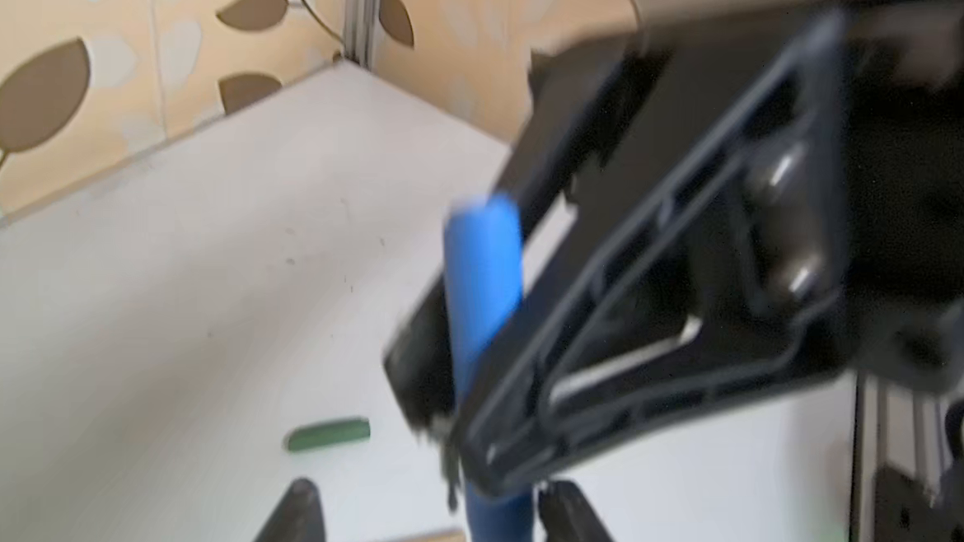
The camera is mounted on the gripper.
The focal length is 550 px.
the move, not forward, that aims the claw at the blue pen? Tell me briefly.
That's 0.8 cm right and 4.5 cm up.
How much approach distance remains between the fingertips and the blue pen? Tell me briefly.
About 1.5 cm.
